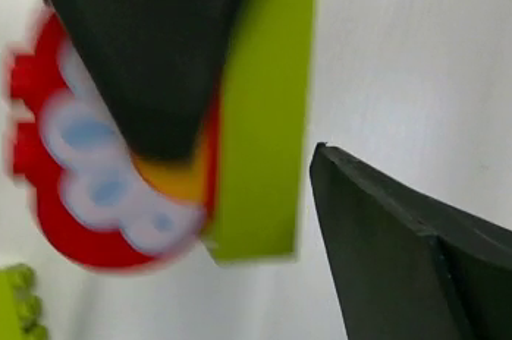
Where should a robot be, left or right of the green lego seen at (8,304), to push it away from the side edge of the picture it's nearest? Answer: Left.
If the robot was trying to centre the green lego seen at (8,304), did its aim overshoot to the right? Answer: Yes.
